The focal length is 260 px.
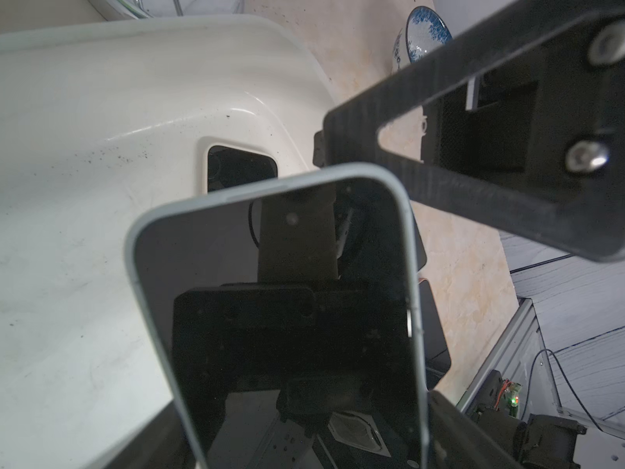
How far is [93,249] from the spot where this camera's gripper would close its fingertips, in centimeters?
19.4

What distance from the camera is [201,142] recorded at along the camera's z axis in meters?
0.242

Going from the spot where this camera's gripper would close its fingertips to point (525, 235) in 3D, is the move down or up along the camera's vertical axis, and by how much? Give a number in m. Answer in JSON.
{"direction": "up", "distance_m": 0.054}

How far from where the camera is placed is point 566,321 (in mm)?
583

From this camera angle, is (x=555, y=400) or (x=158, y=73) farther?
(x=555, y=400)

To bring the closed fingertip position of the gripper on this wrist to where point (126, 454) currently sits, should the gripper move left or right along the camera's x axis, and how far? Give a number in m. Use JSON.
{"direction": "left", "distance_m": 0.039}

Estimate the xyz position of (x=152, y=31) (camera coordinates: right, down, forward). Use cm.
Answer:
(-9.7, -11.4, 15.8)

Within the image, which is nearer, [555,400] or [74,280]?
[74,280]

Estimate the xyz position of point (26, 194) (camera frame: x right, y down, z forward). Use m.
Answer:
(-0.199, -0.026, 0.173)

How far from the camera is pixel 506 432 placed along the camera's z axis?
388 mm

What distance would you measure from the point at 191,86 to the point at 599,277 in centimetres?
73.9

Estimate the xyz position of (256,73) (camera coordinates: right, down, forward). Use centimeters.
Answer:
(-5.0, -13.1, 23.2)

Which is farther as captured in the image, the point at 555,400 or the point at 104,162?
the point at 555,400

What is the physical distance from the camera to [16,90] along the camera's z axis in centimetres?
13.5

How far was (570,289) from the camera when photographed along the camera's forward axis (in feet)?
1.824

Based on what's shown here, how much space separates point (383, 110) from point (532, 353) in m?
0.741

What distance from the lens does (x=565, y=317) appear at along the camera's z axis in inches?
22.86

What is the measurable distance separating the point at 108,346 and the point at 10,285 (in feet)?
0.235

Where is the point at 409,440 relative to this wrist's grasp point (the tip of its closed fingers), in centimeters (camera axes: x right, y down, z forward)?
(3.2, 0.1, -1.9)

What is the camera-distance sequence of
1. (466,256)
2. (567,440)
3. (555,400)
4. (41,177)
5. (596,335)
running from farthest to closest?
(555,400) → (596,335) → (466,256) → (567,440) → (41,177)

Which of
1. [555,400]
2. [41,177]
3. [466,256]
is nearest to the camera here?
[41,177]

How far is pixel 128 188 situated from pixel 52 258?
0.227 feet

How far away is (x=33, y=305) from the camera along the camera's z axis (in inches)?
6.66

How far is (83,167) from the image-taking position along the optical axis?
0.192 metres

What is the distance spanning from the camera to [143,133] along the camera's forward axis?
0.706 ft

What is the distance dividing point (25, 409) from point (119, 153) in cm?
17.9

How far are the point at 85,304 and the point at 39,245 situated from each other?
0.048 metres
